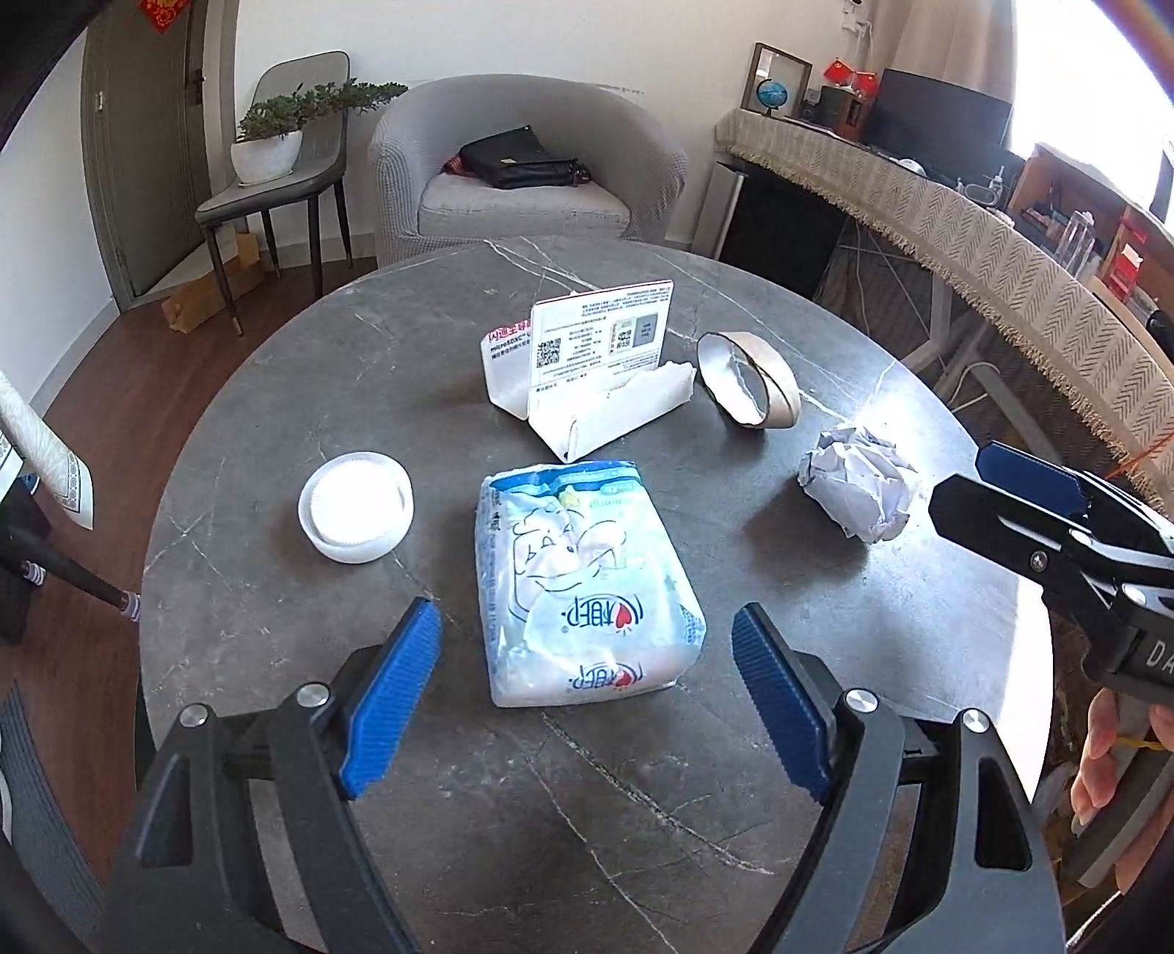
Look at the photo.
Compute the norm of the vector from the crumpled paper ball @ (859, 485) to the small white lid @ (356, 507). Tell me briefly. About 17.6cm.
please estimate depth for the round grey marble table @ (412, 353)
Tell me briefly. It's roughly 20.4cm from the lens.
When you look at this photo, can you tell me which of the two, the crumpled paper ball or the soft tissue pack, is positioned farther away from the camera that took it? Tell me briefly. The crumpled paper ball.
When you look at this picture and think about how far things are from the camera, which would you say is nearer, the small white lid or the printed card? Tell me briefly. Pretty sure it's the small white lid.
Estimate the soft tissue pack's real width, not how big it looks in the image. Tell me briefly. Probably around 5.8cm.
